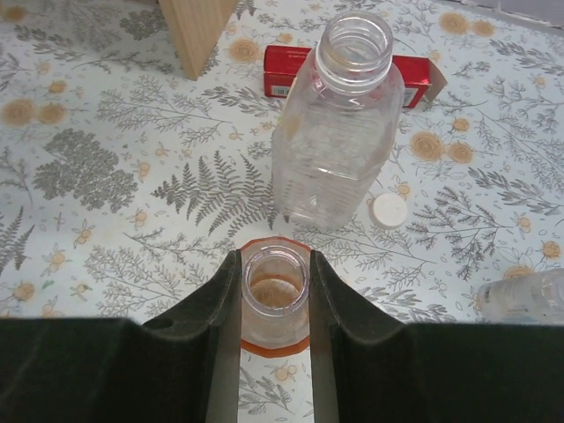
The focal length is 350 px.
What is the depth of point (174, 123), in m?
0.415
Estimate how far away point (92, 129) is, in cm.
41.1
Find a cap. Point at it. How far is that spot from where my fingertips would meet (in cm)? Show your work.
Where the fingertips would meet: pixel (279, 260), depth ≈ 14.9 cm
Cap: pixel (389, 206), depth ≈ 38.4 cm
Ahead = object depth - fingertip depth = 38.4 - 14.9 = 23.5 cm
Right of the fingertips ≈ 12.0 cm
Down from the fingertips ≈ -2.9 cm
Total distance = √(ahead² + right² + down²) = √(23.5² + 12.0² + (-2.9)²) = 26.5 cm
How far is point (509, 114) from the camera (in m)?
0.428
